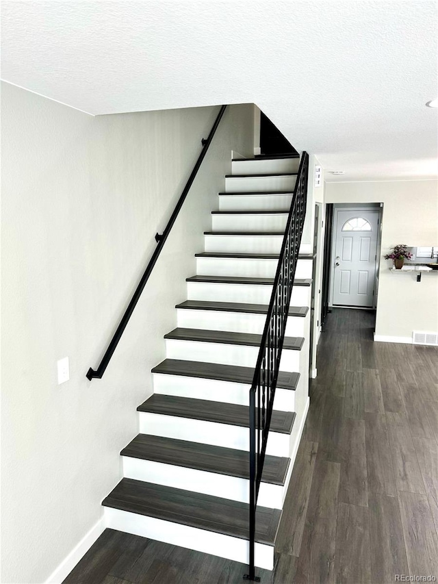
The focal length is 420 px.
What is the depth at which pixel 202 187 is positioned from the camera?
4.02 m

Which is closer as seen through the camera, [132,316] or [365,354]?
[132,316]

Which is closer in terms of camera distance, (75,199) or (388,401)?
(75,199)

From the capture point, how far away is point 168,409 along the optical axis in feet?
9.45

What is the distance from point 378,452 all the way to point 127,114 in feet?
10.2

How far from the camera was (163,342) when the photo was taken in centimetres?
326

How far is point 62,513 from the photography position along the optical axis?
2.16 meters

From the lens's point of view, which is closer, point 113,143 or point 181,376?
point 113,143

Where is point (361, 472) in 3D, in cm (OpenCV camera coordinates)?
(105, 133, 313)

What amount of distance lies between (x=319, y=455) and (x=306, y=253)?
177 cm

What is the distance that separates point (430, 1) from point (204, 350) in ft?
8.33

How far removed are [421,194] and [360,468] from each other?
14.4ft

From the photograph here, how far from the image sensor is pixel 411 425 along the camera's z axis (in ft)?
12.5

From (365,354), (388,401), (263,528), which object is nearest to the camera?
(263,528)

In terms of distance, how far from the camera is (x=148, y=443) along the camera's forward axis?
2.80m

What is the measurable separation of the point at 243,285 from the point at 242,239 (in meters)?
0.64

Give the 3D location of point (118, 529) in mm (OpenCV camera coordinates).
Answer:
(-607, 1427, 2541)

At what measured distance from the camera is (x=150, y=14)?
113cm

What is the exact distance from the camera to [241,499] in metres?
2.52

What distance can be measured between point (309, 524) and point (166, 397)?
124cm

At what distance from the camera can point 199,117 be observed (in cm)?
383

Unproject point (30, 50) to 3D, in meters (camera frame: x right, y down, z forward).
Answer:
(-0.60, -0.77, 1.35)

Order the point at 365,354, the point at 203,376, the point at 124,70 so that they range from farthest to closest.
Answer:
the point at 365,354 > the point at 203,376 > the point at 124,70
